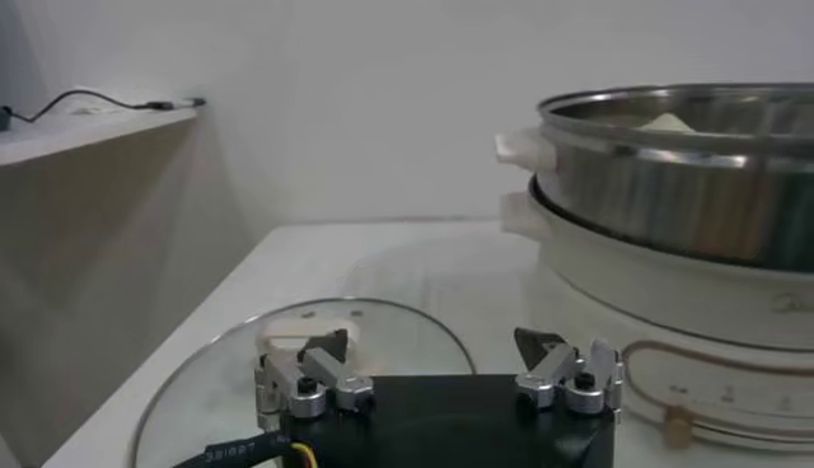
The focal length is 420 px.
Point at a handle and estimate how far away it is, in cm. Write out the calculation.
Location: (524, 150)
Opposite edges: (496, 149), (555, 149)
Span in the image = 555 - 496 = 59 px
True span: about 4.6 cm
Depth = focal length * true span / span in the image = 420 * 4.6 / 59 = 32.7 cm
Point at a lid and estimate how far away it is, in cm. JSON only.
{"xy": [199, 413], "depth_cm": 35.5}
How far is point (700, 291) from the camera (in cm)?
25.8
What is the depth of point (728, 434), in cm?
28.2
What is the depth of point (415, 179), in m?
0.697
